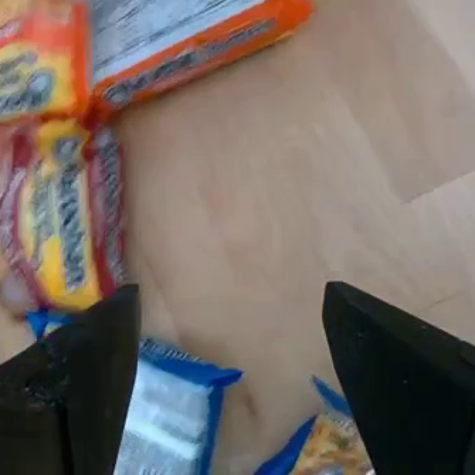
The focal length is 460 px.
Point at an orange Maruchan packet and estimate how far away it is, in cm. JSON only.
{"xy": [186, 19], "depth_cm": 24.4}
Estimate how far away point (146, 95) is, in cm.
27.4
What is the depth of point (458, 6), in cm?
21.0
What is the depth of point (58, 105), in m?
0.27
